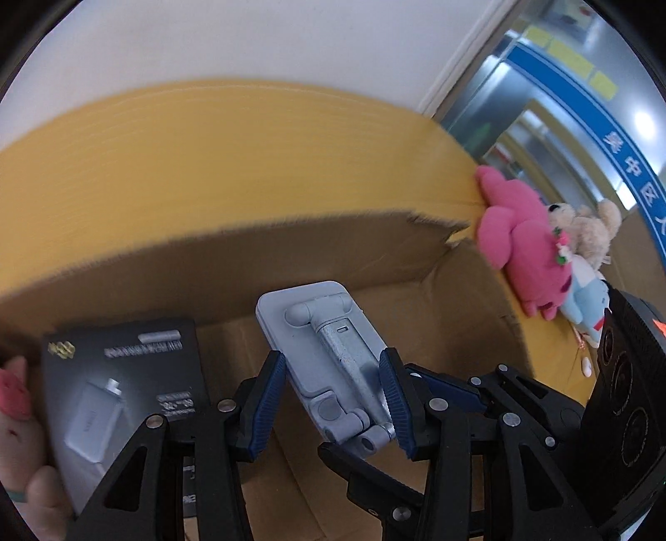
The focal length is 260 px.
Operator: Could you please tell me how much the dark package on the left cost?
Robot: I'm afraid the photo can't tell me its price.
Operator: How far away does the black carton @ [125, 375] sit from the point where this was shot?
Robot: 86 mm
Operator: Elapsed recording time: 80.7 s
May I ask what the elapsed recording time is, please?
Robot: 80.7 s
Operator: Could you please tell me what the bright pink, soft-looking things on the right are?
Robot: Plush toys
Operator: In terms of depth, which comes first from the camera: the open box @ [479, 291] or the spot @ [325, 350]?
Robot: the spot @ [325, 350]
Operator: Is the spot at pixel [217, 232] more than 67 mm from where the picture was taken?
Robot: yes
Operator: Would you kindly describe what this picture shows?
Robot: A black gripper with blue pads reaches over a pale grey plastic item in an open cardboard box, with a dark package beside it and soft toys nearby on a yellowish wooden surface.
